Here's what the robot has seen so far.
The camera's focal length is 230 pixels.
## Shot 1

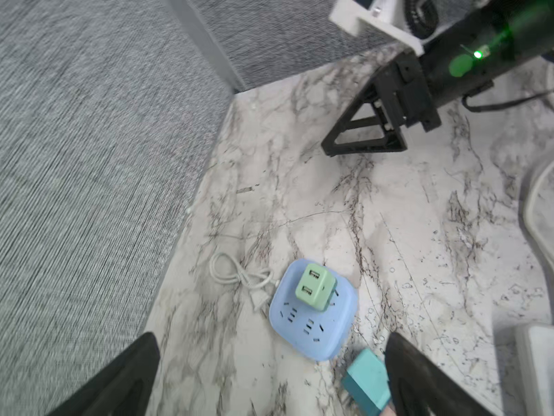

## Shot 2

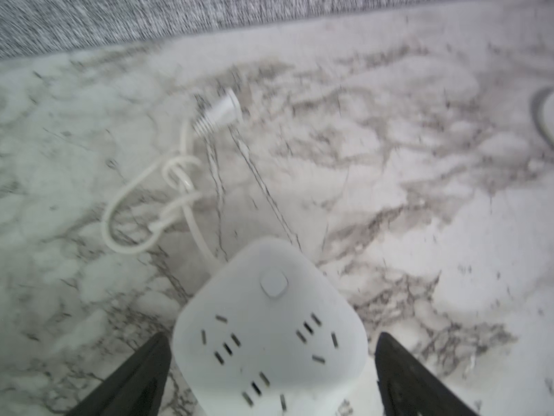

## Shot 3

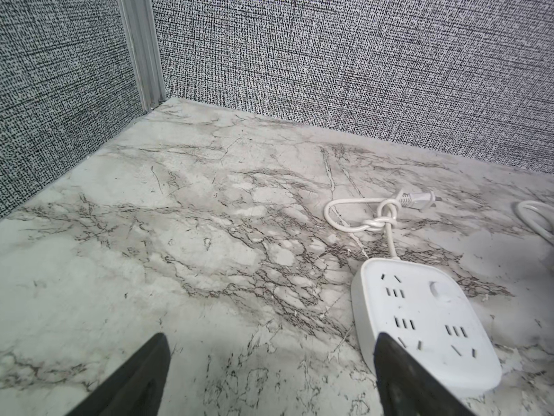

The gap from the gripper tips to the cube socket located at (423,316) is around 16.5 cm.
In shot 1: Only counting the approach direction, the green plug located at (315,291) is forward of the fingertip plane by 12.5 cm.
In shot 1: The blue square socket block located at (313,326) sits 20.6 cm from the gripper's fingertips.
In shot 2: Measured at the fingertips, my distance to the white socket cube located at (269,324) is 4.7 cm.
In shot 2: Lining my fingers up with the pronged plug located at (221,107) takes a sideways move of 3.8 cm left.
